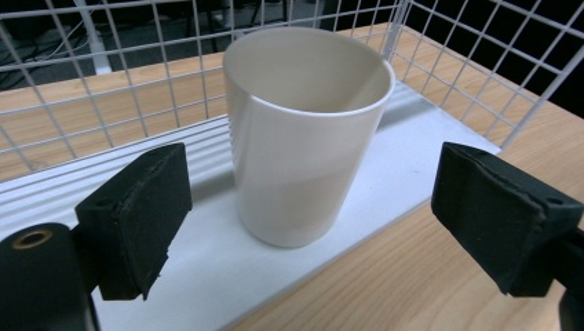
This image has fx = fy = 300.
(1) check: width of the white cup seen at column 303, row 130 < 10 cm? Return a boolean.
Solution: True
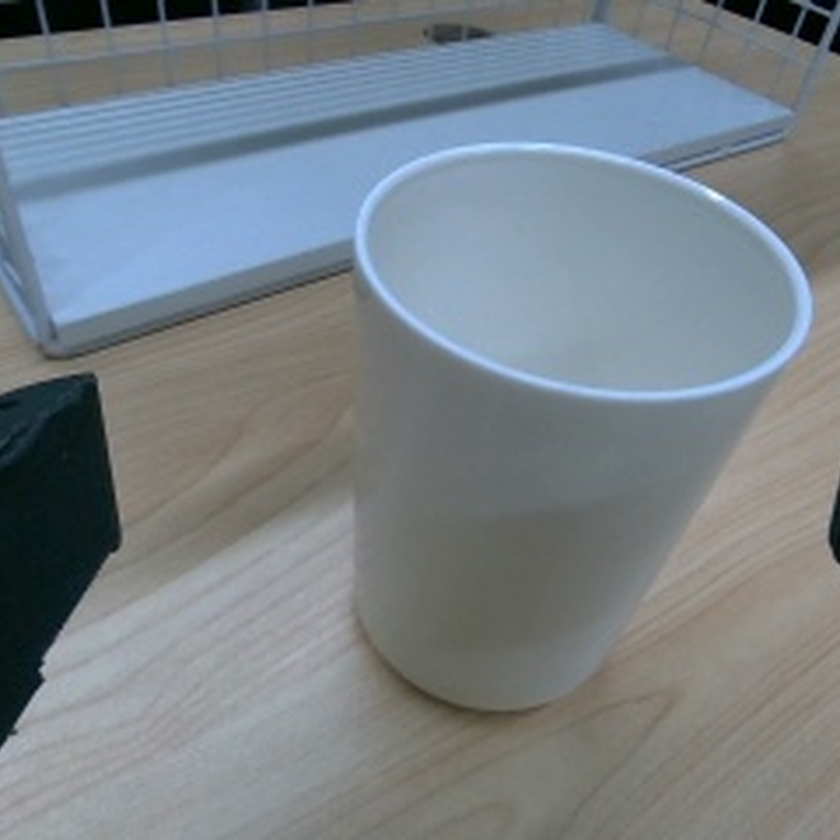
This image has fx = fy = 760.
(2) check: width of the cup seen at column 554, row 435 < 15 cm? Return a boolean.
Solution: True
